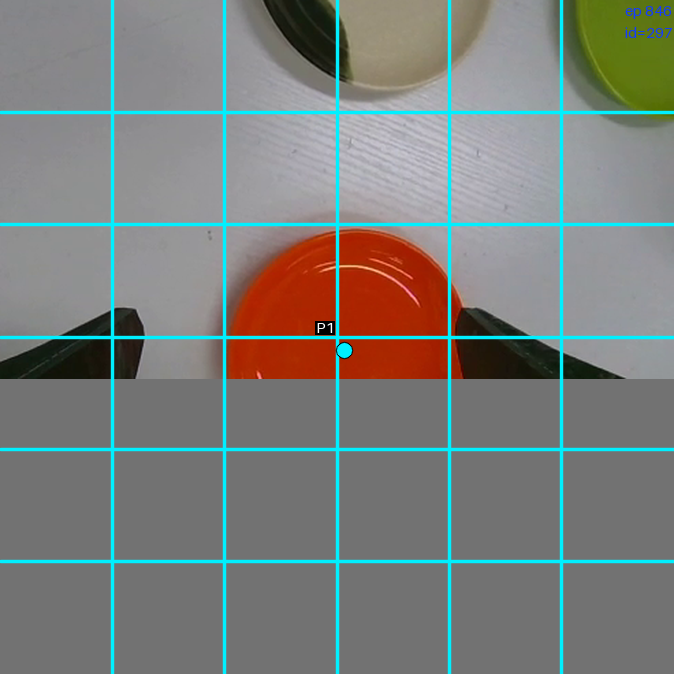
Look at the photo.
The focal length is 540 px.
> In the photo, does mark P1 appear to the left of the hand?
no
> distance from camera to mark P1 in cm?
32.2 centimeters
